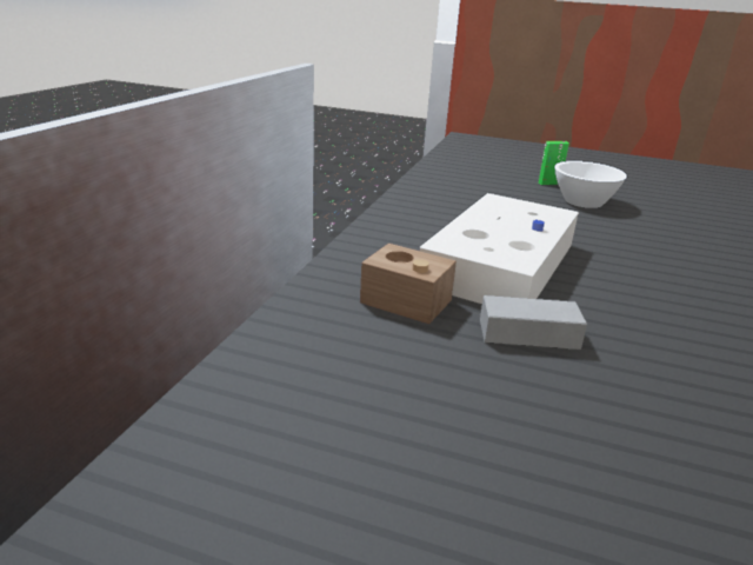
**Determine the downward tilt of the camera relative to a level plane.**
27°

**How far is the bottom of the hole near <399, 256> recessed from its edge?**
0.4 inches

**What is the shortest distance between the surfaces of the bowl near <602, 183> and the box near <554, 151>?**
1.3 inches

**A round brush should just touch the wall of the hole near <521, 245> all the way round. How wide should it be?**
1.1 inches

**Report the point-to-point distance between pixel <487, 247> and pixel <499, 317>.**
4.4 inches

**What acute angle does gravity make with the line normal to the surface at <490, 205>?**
0°

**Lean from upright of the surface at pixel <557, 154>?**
0°

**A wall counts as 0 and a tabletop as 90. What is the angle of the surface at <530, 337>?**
0°

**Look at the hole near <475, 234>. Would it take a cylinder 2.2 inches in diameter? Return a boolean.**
false

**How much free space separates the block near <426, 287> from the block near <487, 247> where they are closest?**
0.4 inches

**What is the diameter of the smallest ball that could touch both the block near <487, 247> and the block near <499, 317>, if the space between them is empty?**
0.6 inches

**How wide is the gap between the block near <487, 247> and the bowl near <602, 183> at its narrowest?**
5.3 inches

